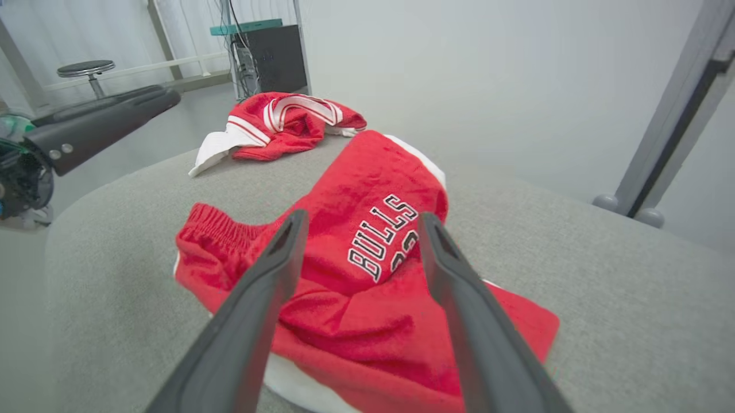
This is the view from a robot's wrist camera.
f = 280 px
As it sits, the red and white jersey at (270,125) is 5.7 centimeters tall.
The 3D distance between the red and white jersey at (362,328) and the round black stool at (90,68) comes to 239.0 centimeters.
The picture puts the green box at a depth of 167.4 centimeters.
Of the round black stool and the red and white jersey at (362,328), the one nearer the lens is the red and white jersey.
